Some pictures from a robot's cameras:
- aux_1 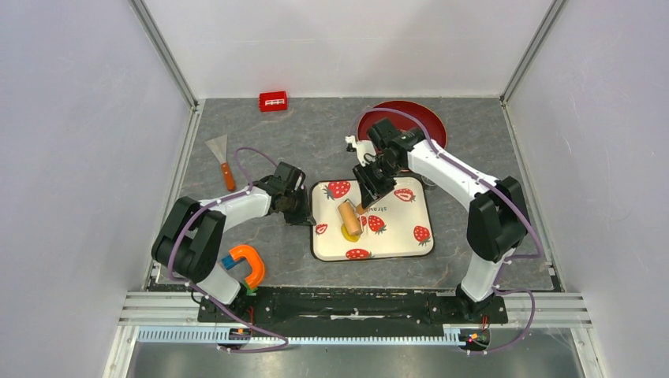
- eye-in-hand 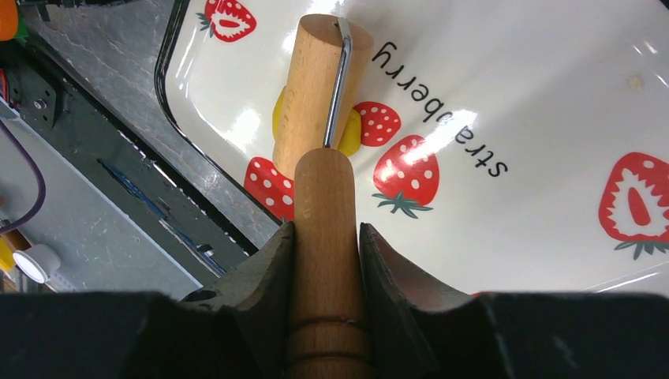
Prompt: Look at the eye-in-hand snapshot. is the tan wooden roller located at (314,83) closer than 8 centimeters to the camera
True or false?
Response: False

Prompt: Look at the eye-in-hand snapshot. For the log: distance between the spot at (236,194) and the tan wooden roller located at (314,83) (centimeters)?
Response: ~18.4 centimeters

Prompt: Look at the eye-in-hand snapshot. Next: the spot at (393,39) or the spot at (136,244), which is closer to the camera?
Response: The spot at (393,39)

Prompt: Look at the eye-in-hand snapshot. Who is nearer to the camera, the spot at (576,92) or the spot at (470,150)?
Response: The spot at (576,92)

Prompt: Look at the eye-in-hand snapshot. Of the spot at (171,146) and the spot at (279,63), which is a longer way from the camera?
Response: The spot at (171,146)

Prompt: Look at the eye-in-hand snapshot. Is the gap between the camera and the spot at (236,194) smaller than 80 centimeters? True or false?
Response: True

